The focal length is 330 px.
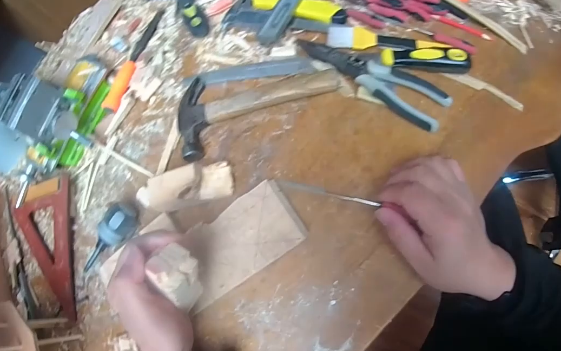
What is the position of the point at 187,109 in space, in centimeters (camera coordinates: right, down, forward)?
(-11.1, -8.2, 38.6)

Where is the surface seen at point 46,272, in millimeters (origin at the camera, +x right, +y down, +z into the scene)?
(-347, 124, 385)

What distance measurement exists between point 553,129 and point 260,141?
1.161ft

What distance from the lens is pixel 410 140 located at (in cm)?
33.4

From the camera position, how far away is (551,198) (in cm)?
89.0

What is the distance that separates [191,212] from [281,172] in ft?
0.356

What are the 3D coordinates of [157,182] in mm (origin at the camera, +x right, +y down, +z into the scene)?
(-131, 4, 340)

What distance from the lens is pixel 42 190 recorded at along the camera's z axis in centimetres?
39.8

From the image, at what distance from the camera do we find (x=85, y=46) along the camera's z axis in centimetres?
48.6

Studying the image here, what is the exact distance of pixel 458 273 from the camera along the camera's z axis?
0.789 ft

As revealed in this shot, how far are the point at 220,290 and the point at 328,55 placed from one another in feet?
0.922

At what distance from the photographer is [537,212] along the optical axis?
0.877 meters

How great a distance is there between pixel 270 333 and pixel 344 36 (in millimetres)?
343

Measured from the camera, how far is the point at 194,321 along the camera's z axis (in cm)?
32.2

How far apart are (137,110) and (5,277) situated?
0.408 metres

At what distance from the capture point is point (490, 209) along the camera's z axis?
38.9 centimetres

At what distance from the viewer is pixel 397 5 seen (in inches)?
14.44
